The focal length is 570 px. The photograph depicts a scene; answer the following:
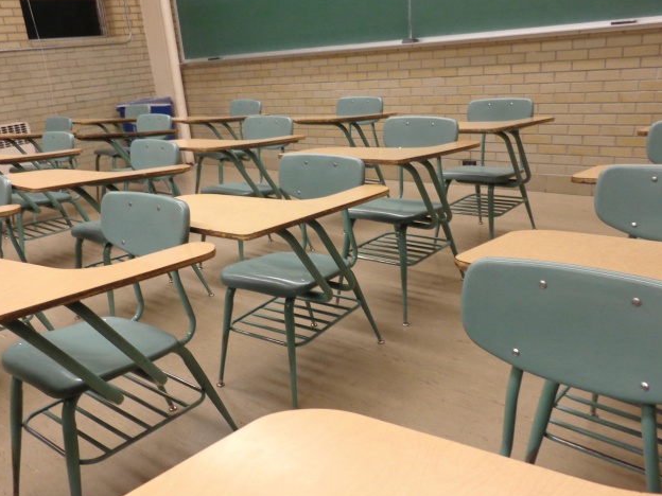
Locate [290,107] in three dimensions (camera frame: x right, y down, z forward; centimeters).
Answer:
(-45, -154, 628)

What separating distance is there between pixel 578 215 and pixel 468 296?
337 cm

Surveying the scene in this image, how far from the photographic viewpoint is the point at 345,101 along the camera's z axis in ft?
15.9

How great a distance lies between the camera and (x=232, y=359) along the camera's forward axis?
243cm

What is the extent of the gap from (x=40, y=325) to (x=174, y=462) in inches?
56.8

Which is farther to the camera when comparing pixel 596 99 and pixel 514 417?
pixel 596 99

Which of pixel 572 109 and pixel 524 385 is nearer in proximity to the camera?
pixel 524 385

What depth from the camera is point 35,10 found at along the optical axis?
6397mm

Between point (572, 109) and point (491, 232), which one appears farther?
point (572, 109)

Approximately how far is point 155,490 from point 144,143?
318 cm

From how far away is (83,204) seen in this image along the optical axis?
548cm

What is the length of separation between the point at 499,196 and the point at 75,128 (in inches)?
215

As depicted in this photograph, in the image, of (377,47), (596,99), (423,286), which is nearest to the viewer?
(423,286)

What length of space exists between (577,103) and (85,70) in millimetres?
5482

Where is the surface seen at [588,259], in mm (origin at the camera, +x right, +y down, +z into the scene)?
(568, 25, 1281)

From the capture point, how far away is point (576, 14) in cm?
421

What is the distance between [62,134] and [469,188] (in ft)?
11.3

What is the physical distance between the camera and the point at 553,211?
4.21 meters

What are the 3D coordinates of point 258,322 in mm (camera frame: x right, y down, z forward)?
(-346, 356, 2697)

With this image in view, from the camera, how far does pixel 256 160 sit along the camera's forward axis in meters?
3.40

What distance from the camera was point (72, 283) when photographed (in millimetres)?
1278

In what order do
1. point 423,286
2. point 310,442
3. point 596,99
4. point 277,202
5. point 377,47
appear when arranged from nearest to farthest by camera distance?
point 310,442
point 277,202
point 423,286
point 596,99
point 377,47

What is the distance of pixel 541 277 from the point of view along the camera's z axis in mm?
940
